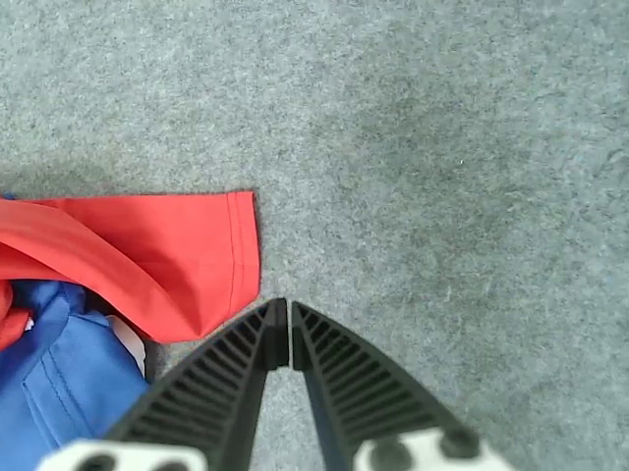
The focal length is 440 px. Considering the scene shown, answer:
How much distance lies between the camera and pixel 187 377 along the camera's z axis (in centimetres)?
9.7

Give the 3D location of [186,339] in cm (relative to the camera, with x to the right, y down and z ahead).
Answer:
(-8.0, 6.5, 28.1)

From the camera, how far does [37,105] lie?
340 millimetres

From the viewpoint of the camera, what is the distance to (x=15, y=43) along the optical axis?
0.349 metres

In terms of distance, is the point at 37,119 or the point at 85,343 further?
the point at 37,119

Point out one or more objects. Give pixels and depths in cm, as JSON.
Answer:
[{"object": "rumpled blue shirt", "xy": [59, 393], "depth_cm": 24.7}, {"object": "grey felt-like table cover", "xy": [442, 147], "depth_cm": 29.9}, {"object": "crumpled red cloth shirt", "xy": [147, 255], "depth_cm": 30.7}]

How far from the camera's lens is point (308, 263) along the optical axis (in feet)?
0.991

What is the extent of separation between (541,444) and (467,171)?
0.581ft

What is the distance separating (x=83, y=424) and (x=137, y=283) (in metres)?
0.084

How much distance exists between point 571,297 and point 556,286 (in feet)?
0.036

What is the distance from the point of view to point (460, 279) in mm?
288

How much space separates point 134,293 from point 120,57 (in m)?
0.187

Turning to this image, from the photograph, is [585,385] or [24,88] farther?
[24,88]

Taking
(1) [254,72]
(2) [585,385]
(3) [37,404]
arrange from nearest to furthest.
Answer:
(3) [37,404]
(2) [585,385]
(1) [254,72]

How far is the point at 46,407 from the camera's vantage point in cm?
24.3

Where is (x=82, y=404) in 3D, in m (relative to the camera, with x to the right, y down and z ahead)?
(-0.131, 0.095, 0.252)

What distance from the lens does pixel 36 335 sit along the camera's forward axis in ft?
0.869

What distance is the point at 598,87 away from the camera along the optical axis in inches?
11.43
